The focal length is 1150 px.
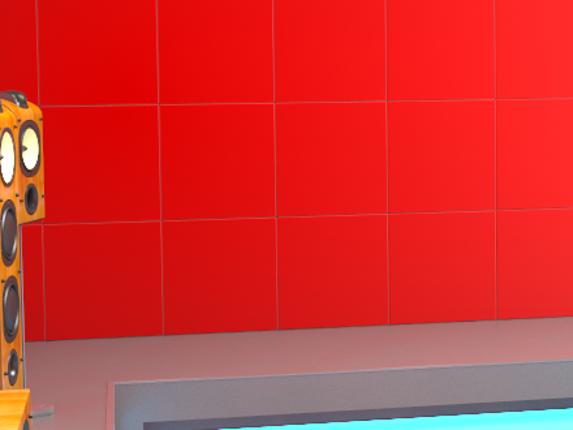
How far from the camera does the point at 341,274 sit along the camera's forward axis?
202 inches

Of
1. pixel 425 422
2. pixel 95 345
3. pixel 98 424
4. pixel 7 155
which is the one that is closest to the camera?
pixel 7 155

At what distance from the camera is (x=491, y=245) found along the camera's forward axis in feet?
17.1

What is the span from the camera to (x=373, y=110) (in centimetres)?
507

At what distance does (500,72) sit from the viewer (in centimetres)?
514

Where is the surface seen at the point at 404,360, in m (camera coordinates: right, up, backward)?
(0.46, -0.56, -4.50)

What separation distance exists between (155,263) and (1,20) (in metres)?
1.21

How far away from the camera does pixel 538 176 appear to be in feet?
17.1

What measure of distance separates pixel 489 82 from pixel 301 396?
5.66ft

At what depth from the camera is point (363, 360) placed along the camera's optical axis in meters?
4.51

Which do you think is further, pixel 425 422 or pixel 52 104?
pixel 52 104

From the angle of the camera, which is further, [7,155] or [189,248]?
[189,248]

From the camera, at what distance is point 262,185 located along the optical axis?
5.04m

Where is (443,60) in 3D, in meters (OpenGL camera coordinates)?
(0.70, 0.69, -5.09)

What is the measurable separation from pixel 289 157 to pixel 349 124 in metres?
0.30

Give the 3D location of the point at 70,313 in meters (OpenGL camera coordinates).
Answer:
(-0.92, -0.42, -4.98)

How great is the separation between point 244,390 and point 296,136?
4.10 ft

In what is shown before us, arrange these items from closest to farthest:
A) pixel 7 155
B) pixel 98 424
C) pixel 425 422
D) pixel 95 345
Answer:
pixel 7 155 → pixel 98 424 → pixel 425 422 → pixel 95 345

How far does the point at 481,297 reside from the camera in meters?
5.23

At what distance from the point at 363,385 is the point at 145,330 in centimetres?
113

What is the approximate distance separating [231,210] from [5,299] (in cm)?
199

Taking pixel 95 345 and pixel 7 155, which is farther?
pixel 95 345

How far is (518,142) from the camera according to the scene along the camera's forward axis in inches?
204
